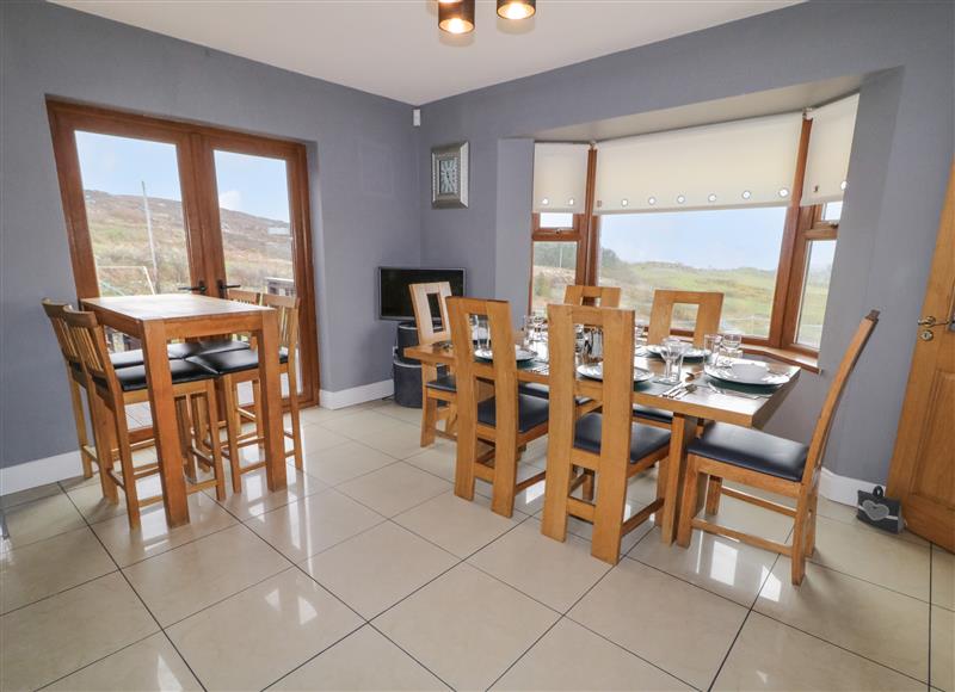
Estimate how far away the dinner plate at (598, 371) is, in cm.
209.5
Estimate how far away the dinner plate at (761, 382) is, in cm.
202.7
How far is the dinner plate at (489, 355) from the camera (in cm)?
238.3
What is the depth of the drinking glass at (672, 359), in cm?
210.4
